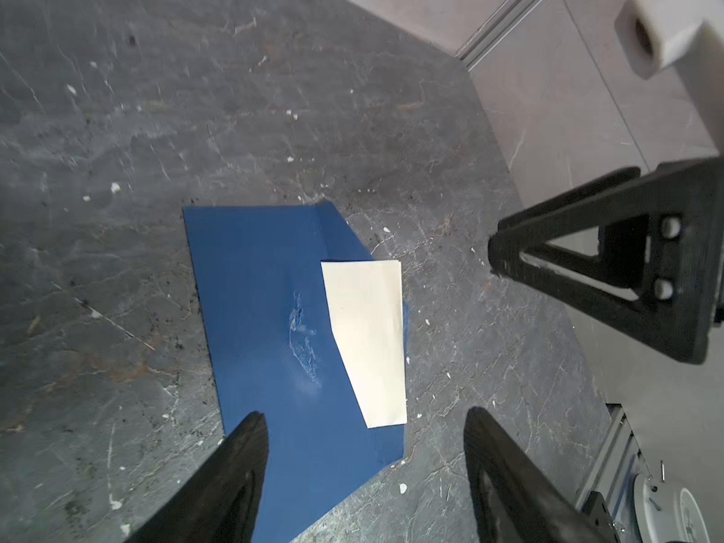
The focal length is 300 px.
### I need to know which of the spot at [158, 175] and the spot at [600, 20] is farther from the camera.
The spot at [600, 20]

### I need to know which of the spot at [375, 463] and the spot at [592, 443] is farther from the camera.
The spot at [592, 443]

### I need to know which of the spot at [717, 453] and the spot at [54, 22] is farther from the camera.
The spot at [717, 453]

